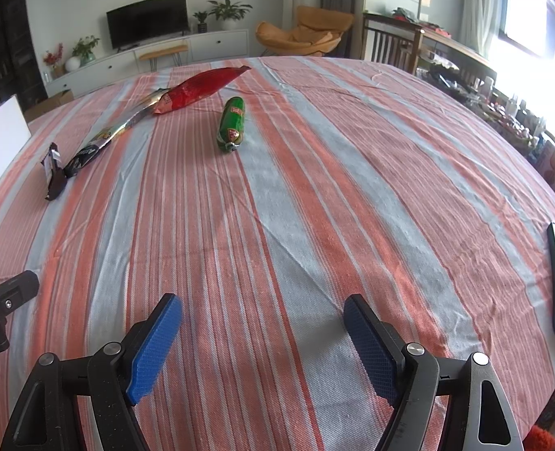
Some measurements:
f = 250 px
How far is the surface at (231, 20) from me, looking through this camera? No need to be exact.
It's roughly 193 cm from the lens.

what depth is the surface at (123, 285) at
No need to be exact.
Approximately 12 cm.

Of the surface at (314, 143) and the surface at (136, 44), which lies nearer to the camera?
Going with the surface at (314, 143).

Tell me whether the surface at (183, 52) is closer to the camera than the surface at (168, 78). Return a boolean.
false

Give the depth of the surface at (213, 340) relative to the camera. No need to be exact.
It's 11 cm away.

